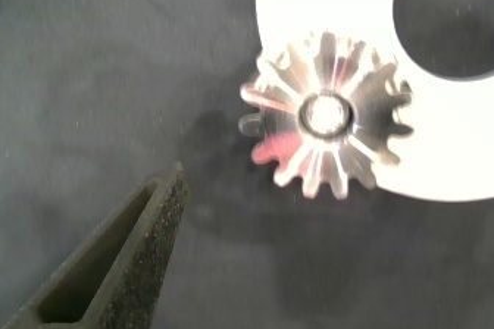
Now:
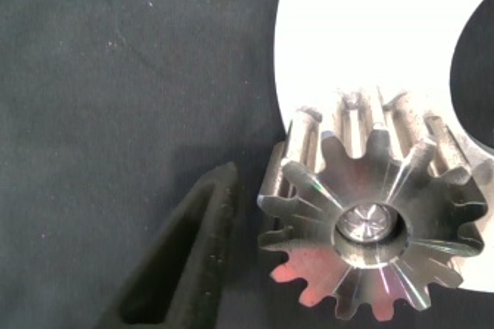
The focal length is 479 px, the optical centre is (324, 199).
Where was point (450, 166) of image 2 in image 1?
[384, 62]
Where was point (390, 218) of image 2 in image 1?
[344, 112]
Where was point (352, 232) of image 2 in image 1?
[314, 125]
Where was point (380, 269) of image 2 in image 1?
[336, 152]
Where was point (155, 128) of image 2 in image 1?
[162, 62]
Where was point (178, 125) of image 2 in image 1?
[181, 59]
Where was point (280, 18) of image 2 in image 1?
out of view
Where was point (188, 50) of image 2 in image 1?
out of view
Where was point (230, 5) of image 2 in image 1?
out of view
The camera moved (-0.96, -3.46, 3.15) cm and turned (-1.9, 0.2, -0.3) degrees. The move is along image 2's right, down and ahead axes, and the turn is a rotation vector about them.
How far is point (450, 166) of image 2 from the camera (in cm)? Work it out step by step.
Match in image 1: (384, 62)
Lens distortion: small
Corrected for the turn = (384, 62) rotated by (1.9, -0.2, 0.3) degrees = (384, 45)
Disparity in y = 45 - 166 = -121 px
Pixels from centre = 45 - 199 = -154 px
Depth = (focal length * move down - pixels from centre * move ahead) / disparity = (479 * (-3.46) - (-154) * 3.15) / (-121) = (-1657.34 - (-485.1)) / (-121) = -1172.24 / (-121) = 9.7 cm
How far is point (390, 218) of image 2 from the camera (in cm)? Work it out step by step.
Match in image 1: (344, 112)
Lens distortion: small
Corrected for the turn = (344, 112) rotated by (1.9, -0.2, 0.3) degrees = (343, 96)
Disparity in y = 96 - 218 = -122 px
Pixels from centre = 96 - 199 = -103 px
Depth = (focal length * move down - pixels from centre * move ahead) / disparity = (479 * (-3.46) - (-103) * 3.15) / (-122) = (-1657.34 - (-324.45)) / (-122) = -1332.89 / (-122) = 10.9 cm
